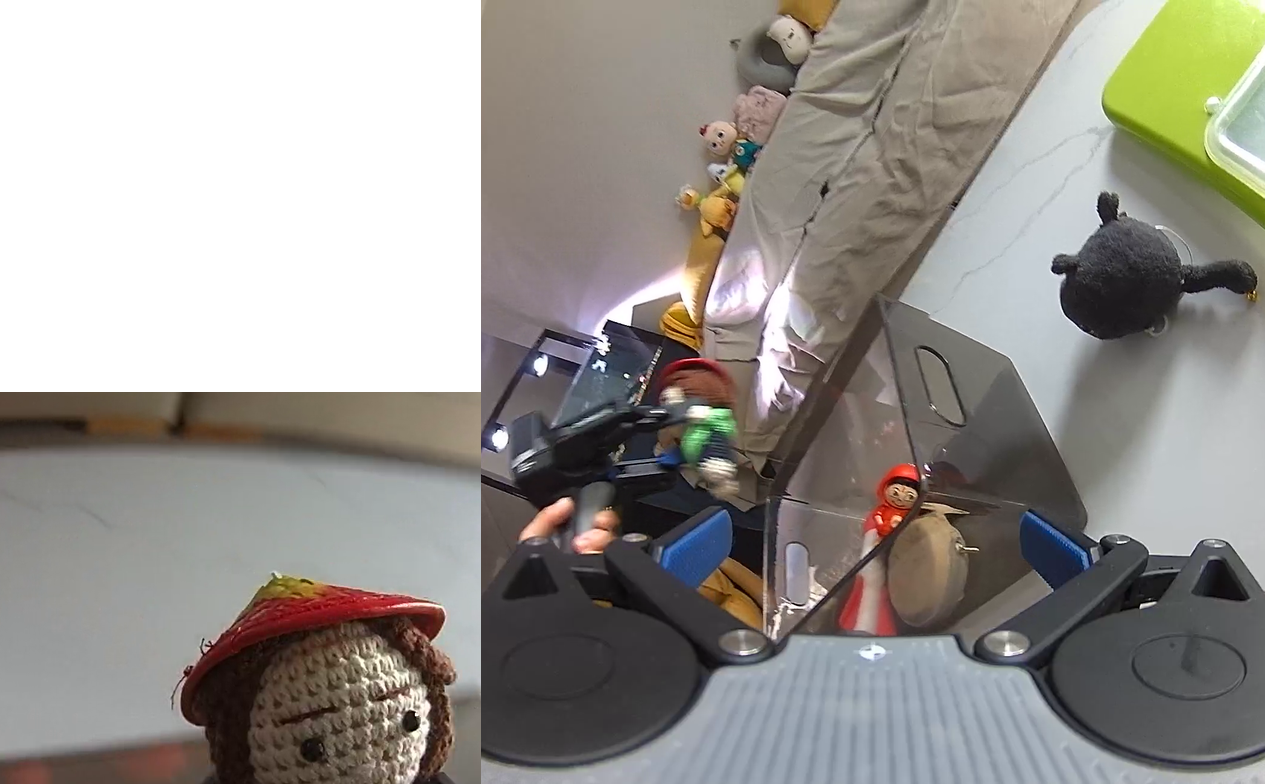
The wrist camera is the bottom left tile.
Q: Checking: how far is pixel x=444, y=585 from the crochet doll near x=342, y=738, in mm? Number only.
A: 448
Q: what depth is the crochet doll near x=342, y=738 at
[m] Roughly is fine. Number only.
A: 0.11
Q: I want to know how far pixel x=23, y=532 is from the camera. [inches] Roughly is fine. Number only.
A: 17
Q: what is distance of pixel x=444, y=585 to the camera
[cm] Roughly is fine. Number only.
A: 52
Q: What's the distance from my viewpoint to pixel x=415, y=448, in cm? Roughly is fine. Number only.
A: 110
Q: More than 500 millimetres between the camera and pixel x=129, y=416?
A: Yes.
